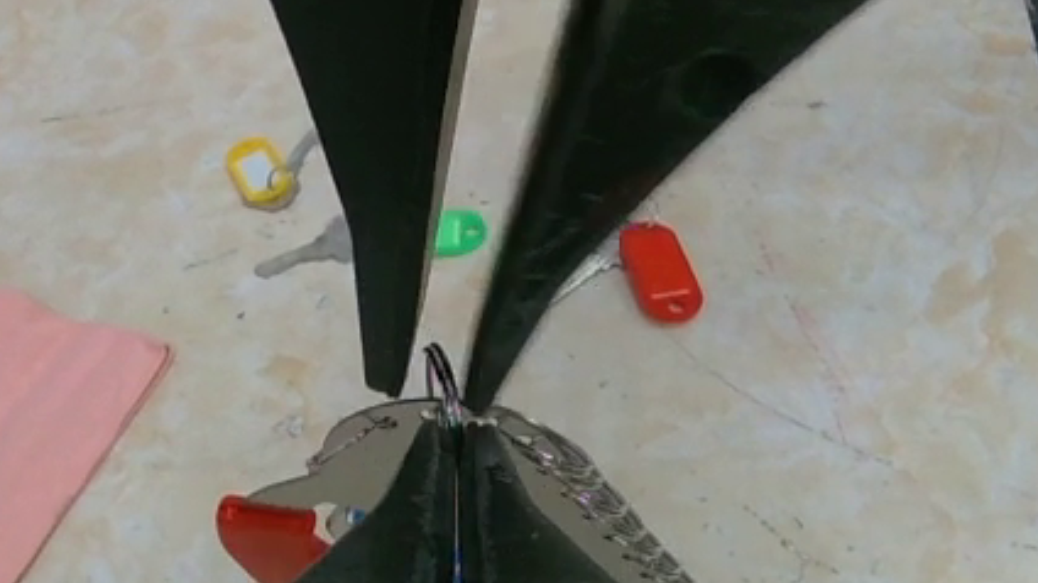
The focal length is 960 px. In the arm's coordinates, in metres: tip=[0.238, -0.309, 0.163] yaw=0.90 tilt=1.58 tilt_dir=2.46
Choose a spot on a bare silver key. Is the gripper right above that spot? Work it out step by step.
Bare silver key: at (331, 248)
Going straight down, the gripper lands at: (461, 452)
Offset right in the picture ≈ -0.092 m
Offset up in the picture ≈ 0.201 m
Picture right, in the arm's axes = (cos(yaw), sin(yaw)) = (cos(0.90), sin(0.90)) = (0.622, 0.783)
Picture up, in the arm's axes = (-sin(yaw), cos(yaw)) = (-0.783, 0.622)
Move = offset right × picture right + offset up × picture up = -0.092 × (0.622, 0.783) + 0.201 × (-0.783, 0.622) = (-0.215, 0.053) m
Goal = tip + move = (0.238, -0.309) + (-0.215, 0.053) = (0.023, -0.256) m
Distance to move = √((-0.215)² + 0.053²) = 0.221 m
Lined up (within 0.02 m)? 0.221 ≥ 0.02, so no
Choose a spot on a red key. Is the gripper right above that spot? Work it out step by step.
Red key: at (657, 268)
Going straight down, the gripper lands at: (461, 452)
Offset right in the picture ≈ 0.036 m
Offset up in the picture ≈ 0.159 m
Picture right, in the arm's axes = (cos(yaw), sin(yaw)) = (cos(0.90), sin(0.90)) = (0.622, 0.783)
Picture up, in the arm's axes = (-sin(yaw), cos(yaw)) = (-0.783, 0.622)
Move = offset right × picture right + offset up × picture up = 0.036 × (0.622, 0.783) + 0.159 × (-0.783, 0.622) = (-0.102, 0.127) m
Goal = tip + move = (0.238, -0.309) + (-0.102, 0.127) = (0.136, -0.182) m
Distance to move = √((-0.102)² + 0.127²) = 0.163 m
Lined up (within 0.02 m)? 0.163 ≥ 0.02, so no
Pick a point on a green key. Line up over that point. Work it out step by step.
Green key: at (461, 229)
Going straight down, the gripper lands at: (461, 452)
Offset right in the picture ≈ -0.036 m
Offset up in the picture ≈ 0.198 m
Picture right, in the arm's axes = (cos(yaw), sin(yaw)) = (cos(0.90), sin(0.90)) = (0.622, 0.783)
Picture up, in the arm's axes = (-sin(yaw), cos(yaw)) = (-0.783, 0.622)
Move = offset right × picture right + offset up × picture up = -0.036 × (0.622, 0.783) + 0.198 × (-0.783, 0.622) = (-0.177, 0.095) m
Goal = tip + move = (0.238, -0.309) + (-0.177, 0.095) = (0.061, -0.214) m
Distance to move = √((-0.177)² + 0.095²) = 0.201 m
Already lined up (within 0.02 m)? 0.201 ≥ 0.02, so no
